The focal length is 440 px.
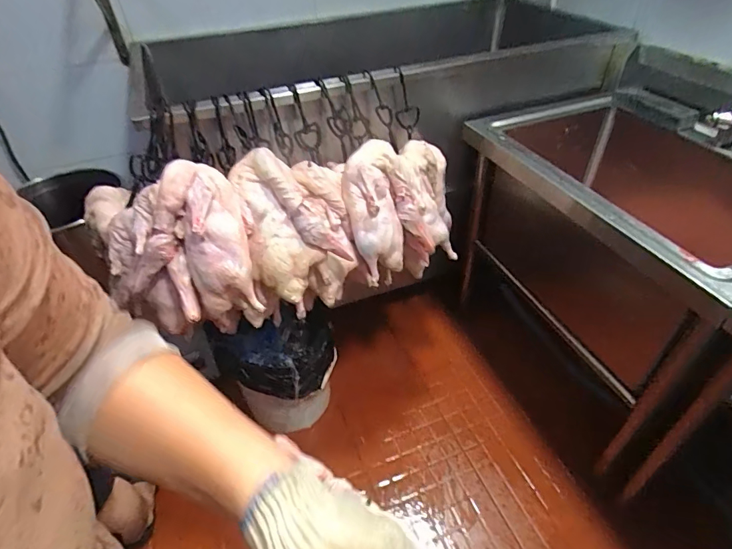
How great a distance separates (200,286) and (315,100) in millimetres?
554

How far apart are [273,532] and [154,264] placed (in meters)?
0.717

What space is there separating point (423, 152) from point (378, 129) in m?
0.142

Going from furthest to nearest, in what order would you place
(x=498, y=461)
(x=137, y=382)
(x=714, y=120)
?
(x=498, y=461) → (x=714, y=120) → (x=137, y=382)

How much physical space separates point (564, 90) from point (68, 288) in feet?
4.855

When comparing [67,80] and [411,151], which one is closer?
[411,151]

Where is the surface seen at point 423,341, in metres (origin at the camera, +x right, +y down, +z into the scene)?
(0.218, 0.257, 1.689)

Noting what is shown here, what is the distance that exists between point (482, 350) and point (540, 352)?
21.4cm

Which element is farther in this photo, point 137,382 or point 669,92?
point 669,92

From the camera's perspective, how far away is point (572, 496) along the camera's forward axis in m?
1.255

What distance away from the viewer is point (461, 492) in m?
1.252

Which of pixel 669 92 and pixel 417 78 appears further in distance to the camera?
pixel 669 92

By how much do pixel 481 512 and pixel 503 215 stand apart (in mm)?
832

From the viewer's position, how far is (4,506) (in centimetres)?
17.1

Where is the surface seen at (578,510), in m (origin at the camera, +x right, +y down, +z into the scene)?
(0.588, 0.653, 1.228)

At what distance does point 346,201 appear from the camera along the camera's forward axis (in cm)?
95.7

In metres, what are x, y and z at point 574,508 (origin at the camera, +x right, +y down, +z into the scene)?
(0.577, 0.649, 1.228)

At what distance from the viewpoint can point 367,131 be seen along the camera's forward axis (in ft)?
3.602

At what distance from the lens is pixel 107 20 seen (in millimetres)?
1340

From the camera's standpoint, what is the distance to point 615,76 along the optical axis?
4.278 ft

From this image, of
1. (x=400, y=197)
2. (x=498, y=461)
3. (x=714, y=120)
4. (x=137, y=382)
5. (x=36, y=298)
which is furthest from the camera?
(x=498, y=461)

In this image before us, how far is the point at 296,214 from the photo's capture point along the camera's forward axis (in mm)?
856

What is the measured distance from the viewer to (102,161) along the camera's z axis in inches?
56.16
